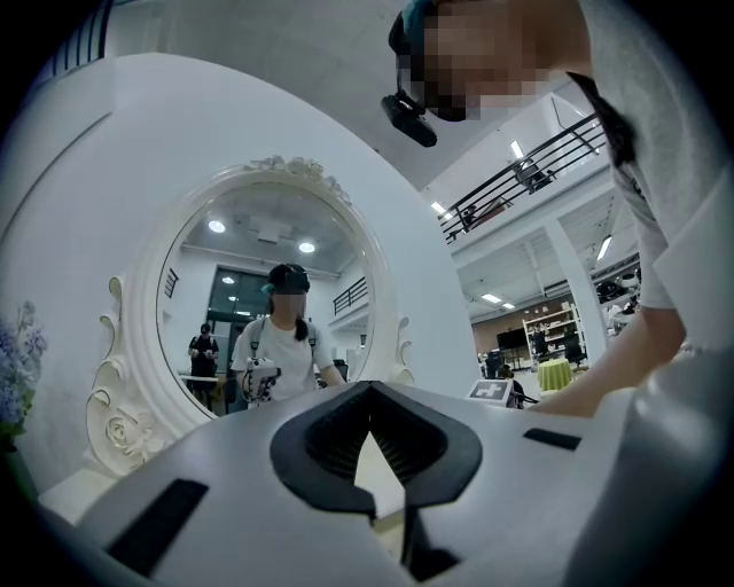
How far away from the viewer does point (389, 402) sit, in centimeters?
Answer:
Around 8.0 cm.
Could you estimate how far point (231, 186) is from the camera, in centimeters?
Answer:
About 30.0 cm from the camera.
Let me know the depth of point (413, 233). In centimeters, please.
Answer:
Its depth is about 71.4 cm.
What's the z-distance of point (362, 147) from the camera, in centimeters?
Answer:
It's 82.4 cm away.
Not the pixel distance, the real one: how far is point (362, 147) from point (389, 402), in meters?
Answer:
Roughly 1.183 m in a straight line.
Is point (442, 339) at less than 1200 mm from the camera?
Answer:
Yes
